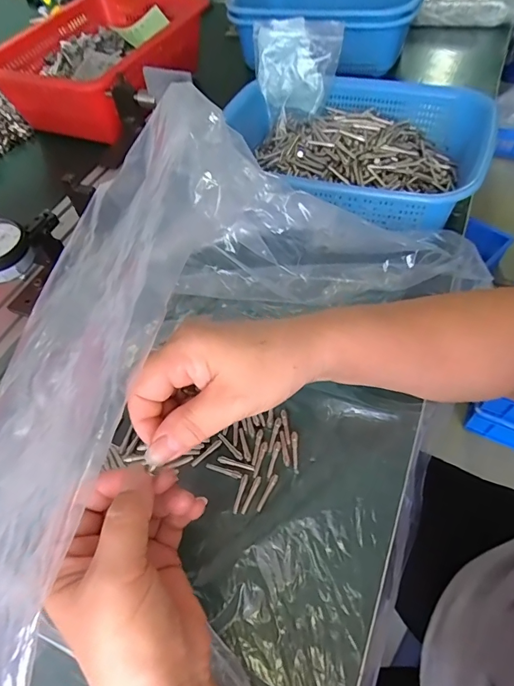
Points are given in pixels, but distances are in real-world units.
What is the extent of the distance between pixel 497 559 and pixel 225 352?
1.216 feet

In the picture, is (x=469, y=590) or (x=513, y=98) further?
(x=513, y=98)

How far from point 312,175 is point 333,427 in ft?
0.908

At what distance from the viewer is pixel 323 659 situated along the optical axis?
0.233 m

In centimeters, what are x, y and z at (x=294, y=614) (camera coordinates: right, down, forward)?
(2.4, 17.4, 24.8)

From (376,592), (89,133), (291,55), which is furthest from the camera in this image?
(89,133)

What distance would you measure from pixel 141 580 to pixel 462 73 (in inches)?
31.24

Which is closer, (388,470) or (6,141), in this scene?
(388,470)

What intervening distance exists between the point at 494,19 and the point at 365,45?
25.5 centimetres

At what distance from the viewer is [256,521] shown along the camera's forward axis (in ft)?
0.920

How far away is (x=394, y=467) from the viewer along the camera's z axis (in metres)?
0.290

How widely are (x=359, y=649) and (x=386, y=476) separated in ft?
0.355

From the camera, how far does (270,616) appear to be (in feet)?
0.816

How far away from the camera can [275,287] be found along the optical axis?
0.318 metres

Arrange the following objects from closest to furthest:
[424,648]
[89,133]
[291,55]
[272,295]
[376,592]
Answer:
[376,592]
[272,295]
[424,648]
[291,55]
[89,133]

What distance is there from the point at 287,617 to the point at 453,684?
0.638ft

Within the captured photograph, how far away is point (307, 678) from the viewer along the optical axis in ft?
0.750

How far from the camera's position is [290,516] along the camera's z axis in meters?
0.274

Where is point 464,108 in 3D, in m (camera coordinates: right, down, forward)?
(0.223, -0.249, 0.461)

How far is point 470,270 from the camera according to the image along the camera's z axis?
1.263ft

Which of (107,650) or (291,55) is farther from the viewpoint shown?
(291,55)

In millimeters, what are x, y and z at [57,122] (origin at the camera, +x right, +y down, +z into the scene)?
(-287, -314, 610)

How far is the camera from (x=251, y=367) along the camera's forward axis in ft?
0.746
